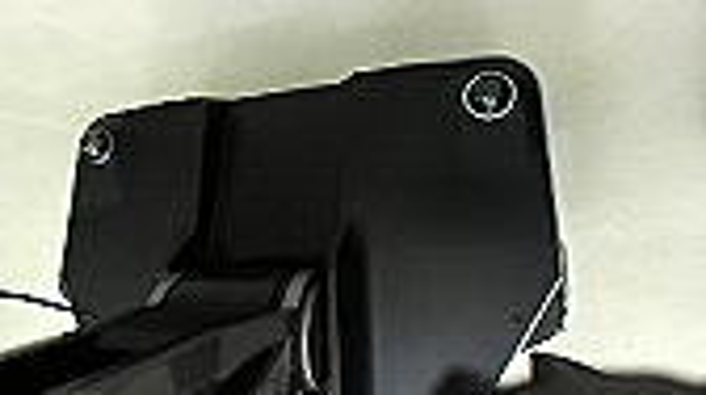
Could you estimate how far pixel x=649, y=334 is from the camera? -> 57.5cm
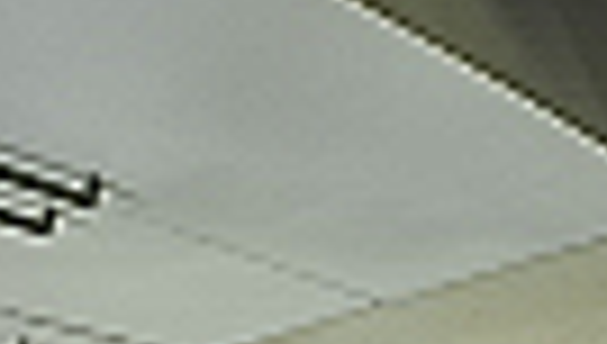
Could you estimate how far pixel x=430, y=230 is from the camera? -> 91.3cm
